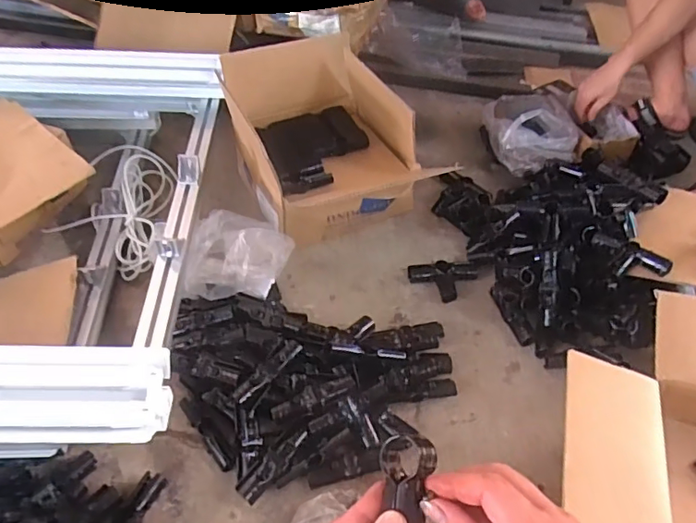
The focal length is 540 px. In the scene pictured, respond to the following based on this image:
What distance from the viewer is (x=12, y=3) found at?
1.727 metres

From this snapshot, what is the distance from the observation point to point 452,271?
1065 mm

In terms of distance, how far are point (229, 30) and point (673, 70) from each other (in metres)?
1.216

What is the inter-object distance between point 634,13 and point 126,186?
4.565 ft

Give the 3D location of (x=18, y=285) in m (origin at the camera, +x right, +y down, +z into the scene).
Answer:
(-0.579, 0.043, 0.938)

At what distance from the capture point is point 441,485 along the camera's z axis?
36.0 centimetres

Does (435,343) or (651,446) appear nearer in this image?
(651,446)

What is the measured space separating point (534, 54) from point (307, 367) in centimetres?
141.1

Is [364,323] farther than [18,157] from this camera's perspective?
No

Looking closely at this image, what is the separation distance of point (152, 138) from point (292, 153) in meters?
0.395

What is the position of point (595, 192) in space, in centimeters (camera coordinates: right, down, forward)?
(48.1, -13.3, 103.8)

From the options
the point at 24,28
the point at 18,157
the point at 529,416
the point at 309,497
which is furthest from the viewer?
the point at 24,28

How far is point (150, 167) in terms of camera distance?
1252 mm

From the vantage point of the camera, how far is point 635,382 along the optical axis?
72.3 cm

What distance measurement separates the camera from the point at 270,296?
998 millimetres

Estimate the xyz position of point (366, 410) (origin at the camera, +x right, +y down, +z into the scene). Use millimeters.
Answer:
(27, 226, 811)

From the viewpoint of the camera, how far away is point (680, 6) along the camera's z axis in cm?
131.1

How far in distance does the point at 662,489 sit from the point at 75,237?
1112 mm

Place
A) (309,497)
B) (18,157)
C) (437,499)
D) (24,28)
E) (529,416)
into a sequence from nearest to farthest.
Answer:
(437,499), (309,497), (529,416), (18,157), (24,28)

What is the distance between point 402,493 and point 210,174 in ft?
3.213

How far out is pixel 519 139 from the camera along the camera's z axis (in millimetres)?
1253

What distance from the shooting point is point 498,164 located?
4.448 feet

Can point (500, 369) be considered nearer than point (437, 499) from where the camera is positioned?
No
